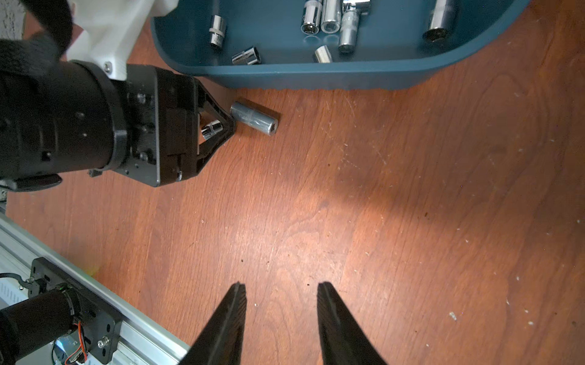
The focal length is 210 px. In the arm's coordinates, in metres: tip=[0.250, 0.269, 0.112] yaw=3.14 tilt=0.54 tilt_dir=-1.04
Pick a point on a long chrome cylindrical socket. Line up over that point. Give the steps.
Long chrome cylindrical socket: at (254, 121)
Where the gripper would land: (318, 237)
Offset right in the picture ≈ -0.059 m
Offset up in the picture ≈ 0.103 m
Picture right, in the arm's axes = (cos(yaw), sin(yaw)) = (cos(3.14), sin(3.14)) = (-1.000, 0.002)
Picture up, in the arm's axes = (-sin(yaw), cos(yaw)) = (-0.002, -1.000)
Move = offset right × picture right + offset up × picture up = -0.059 × (-1.000, 0.002) + 0.103 × (-0.002, -1.000) = (0.059, -0.103) m
New position = tip + move = (0.250, 0.269) + (0.059, -0.103) = (0.309, 0.166) m
Length of the move = √(0.059² + (-0.103)²) = 0.119 m
Lined up to begin with (within 0.02 m)? 0.119 ≥ 0.02, so no
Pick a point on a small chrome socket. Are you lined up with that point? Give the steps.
Small chrome socket: at (212, 130)
Where the gripper would land: (318, 237)
Offset right in the picture ≈ -0.110 m
Offset up in the picture ≈ 0.099 m
Picture right, in the arm's axes = (cos(yaw), sin(yaw)) = (cos(3.14), sin(3.14)) = (-1.000, 0.002)
Picture up, in the arm's axes = (-sin(yaw), cos(yaw)) = (-0.002, -1.000)
Move = offset right × picture right + offset up × picture up = -0.110 × (-1.000, 0.002) + 0.099 × (-0.002, -1.000) = (0.110, -0.099) m
New position = tip + move = (0.250, 0.269) + (0.110, -0.099) = (0.360, 0.170) m
Length of the move = √(0.110² + (-0.099)²) = 0.148 m
Lined up (within 0.02 m)? 0.148 ≥ 0.02, so no
